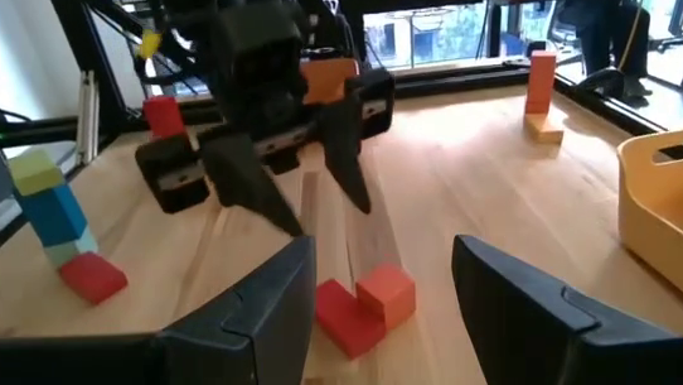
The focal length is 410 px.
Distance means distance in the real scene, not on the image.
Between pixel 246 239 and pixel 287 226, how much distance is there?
169 millimetres

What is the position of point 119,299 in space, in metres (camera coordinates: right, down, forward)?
(-0.184, 0.089, 0.346)

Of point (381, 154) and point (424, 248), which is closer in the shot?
point (424, 248)

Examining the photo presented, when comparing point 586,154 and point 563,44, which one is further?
point 563,44

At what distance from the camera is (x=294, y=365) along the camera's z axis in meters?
0.082

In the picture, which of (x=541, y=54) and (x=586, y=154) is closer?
(x=586, y=154)

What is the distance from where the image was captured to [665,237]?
10.88 inches

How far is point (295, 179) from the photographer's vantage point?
0.490 meters

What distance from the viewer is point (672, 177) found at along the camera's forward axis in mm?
327

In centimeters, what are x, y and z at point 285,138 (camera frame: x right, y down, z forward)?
(-3.9, -3.8, 28.8)

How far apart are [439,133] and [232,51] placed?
14.85 inches

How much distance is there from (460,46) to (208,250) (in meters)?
3.456

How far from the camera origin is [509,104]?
0.625 m

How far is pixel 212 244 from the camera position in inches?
15.70

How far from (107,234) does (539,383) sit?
1.505 ft

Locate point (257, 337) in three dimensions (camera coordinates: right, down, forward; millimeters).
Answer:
(-12, 21, 61)

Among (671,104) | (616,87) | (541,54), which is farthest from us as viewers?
(671,104)

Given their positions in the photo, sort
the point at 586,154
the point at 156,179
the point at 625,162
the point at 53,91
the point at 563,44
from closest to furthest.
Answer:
1. the point at 156,179
2. the point at 625,162
3. the point at 586,154
4. the point at 563,44
5. the point at 53,91

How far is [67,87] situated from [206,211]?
366.5cm

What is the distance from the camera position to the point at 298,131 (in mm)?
290

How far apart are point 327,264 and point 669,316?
0.248m

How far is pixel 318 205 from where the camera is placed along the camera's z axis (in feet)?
1.429

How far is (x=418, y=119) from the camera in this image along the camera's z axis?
1.996 ft
